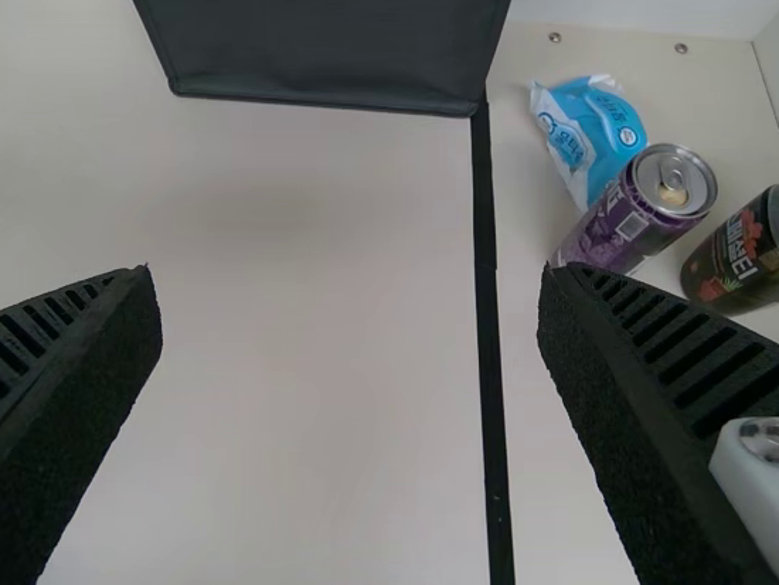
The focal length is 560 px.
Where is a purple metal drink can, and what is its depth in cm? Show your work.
Location: (663, 191)
Edges: (605, 190), (663, 248)
Span in the image = √((663 - 605)² + (248 - 190)²) = 82 px
True span ≈ 5.2 cm
Depth = focal length × true span / span in the image = 560 × 5.2 / 82 = 35.5 cm
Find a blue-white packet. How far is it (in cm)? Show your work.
Location: (594, 131)
Edges: (550, 151), (634, 109)
Span in the image = √((634 - 550)² + (151 - 109)²) = 94 px
True span ≈ 7.8 cm
Depth = focal length × true span / span in the image = 560 × 7.8 / 94 = 46.5 cm
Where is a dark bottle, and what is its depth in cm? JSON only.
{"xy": [774, 252], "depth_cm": 37.2}
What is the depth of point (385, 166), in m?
0.507
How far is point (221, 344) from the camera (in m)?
0.430
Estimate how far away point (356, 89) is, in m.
0.510
